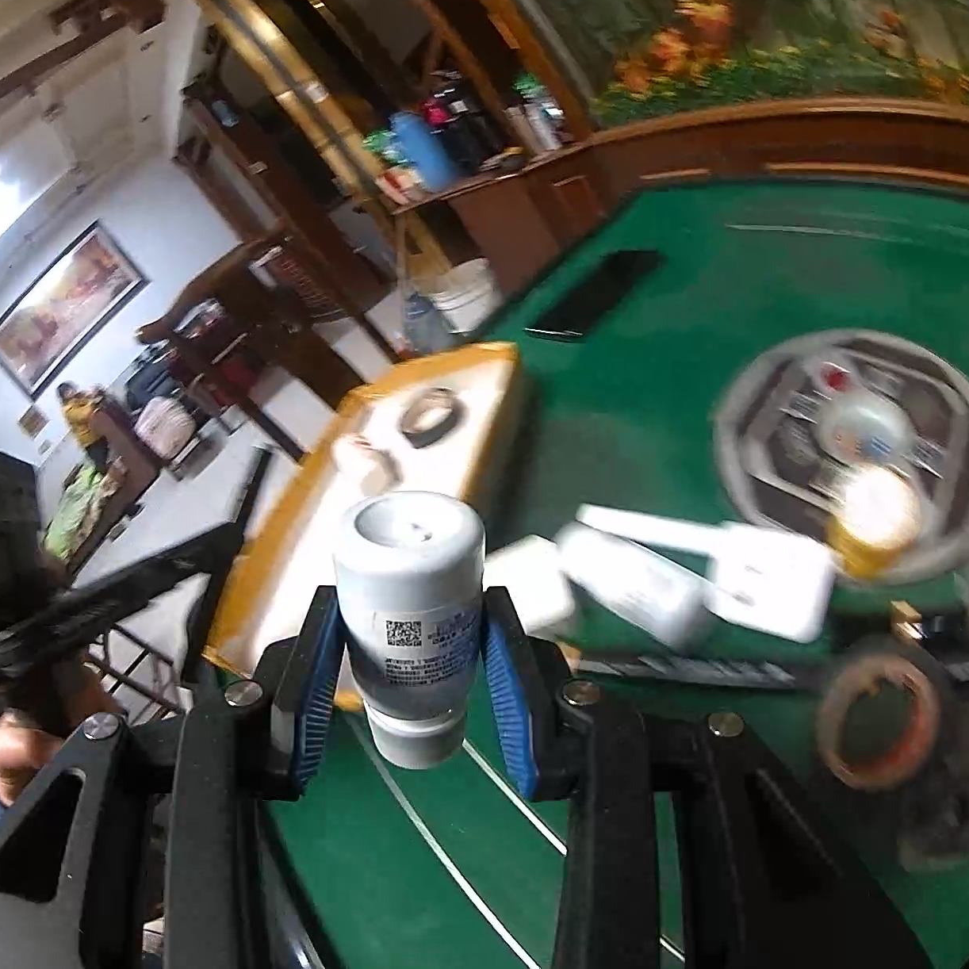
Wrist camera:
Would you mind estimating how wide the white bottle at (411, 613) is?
1.2 inches
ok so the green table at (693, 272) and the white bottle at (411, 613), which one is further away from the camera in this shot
the green table
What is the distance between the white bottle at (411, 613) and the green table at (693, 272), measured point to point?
17.7 inches
